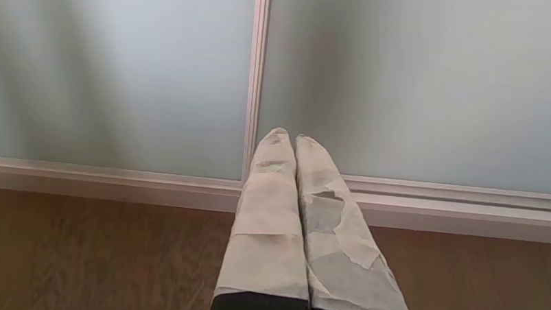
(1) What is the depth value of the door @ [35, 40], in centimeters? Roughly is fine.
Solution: ~60 centimeters
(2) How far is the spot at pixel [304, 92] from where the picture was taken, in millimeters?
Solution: ~687 millimeters
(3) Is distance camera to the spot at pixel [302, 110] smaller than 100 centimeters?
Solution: yes
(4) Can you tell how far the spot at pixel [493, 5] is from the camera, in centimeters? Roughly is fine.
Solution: ~55 centimeters
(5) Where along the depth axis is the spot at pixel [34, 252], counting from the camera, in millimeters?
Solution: ~770 millimeters
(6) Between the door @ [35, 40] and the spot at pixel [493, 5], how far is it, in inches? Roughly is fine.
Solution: ~23 inches
